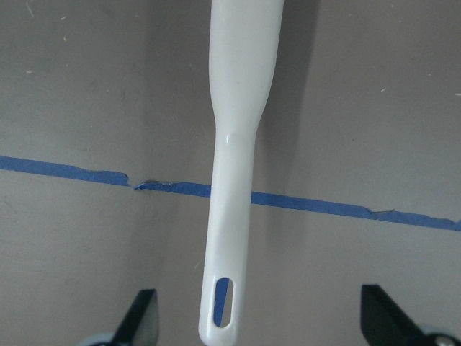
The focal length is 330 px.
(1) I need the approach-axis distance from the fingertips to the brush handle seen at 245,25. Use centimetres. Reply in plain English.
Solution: The gripper's remaining advance to be level with the brush handle seen at 245,25 is 3.5 cm.
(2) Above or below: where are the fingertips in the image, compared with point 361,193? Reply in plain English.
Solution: The fingertips appear below point 361,193 in the image.
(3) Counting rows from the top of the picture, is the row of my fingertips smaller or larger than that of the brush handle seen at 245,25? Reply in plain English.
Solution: The row number is larger for the fingertips.
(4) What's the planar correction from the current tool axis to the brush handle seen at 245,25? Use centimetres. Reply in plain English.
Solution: The sideways and vertical offset from the gripper's axis to the brush handle seen at 245,25 is 0.5 cm to the left and 13.5 cm up.
